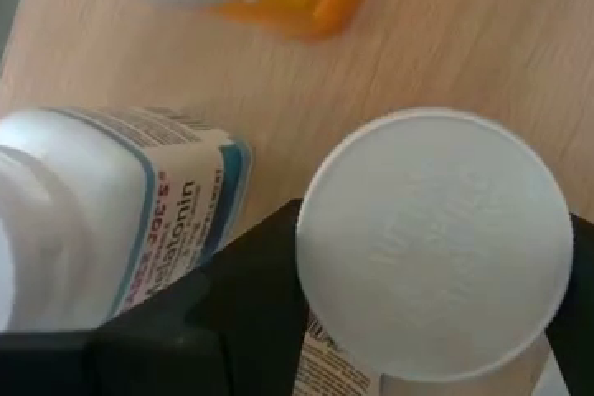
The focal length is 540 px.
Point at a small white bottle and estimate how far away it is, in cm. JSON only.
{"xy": [17, 233], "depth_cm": 8.6}
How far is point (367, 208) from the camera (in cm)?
8.3
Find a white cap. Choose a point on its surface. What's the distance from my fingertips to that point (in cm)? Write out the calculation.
Where the fingertips would meet: at (422, 223), depth ≈ 11.0 cm
White cap: at (436, 231), depth ≈ 8.2 cm
Forward = object depth - fingertip depth = 8.2 - 11.0 = -2.8 cm
Right of the fingertips ≈ 0.0 cm
Down from the fingertips ≈ -0.3 cm
Distance = sqrt(forward^2 + right^2 + down^2) = sqrt((-2.8)^2 + 0.0^2 + (-0.3)^2) = 2.8 cm
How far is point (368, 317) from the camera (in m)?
0.083
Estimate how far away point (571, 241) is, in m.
0.082
